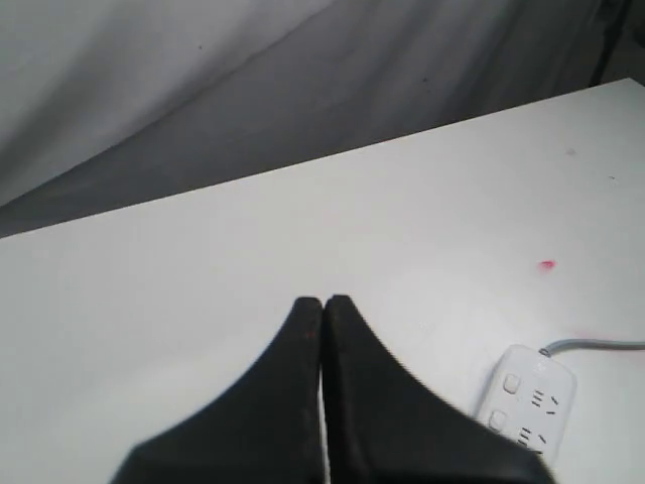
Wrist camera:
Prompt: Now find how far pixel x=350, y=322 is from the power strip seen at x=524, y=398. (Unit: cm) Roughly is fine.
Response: 46 cm.

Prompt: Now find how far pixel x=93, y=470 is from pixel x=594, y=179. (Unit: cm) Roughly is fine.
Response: 75 cm.

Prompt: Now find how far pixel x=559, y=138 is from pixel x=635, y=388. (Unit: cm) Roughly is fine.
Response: 45 cm.

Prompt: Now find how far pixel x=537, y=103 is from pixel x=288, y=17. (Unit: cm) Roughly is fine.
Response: 48 cm.

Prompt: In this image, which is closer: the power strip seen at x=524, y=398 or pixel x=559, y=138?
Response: The power strip seen at x=524, y=398.

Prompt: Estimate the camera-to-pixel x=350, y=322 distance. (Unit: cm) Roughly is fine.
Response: 10 cm.

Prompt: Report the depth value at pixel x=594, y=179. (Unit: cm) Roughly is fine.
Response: 77 cm.

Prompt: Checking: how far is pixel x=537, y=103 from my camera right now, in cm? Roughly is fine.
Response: 92 cm.

